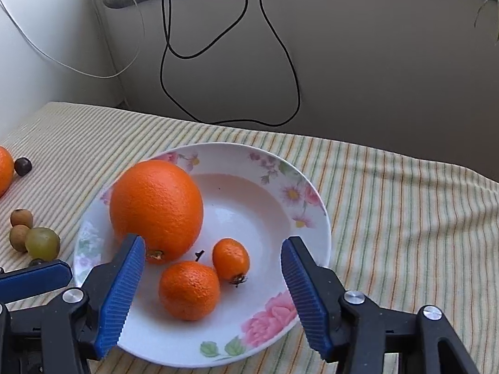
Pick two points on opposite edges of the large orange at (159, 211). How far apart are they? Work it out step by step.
True span ≈ 6.5 cm
Opposite edges: (118, 179), (196, 239)
Span in the image = √((196 − 118)² + (239 − 179)²) = 98 px
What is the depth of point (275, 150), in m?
0.275
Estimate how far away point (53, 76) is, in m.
0.486
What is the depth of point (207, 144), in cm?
24.5
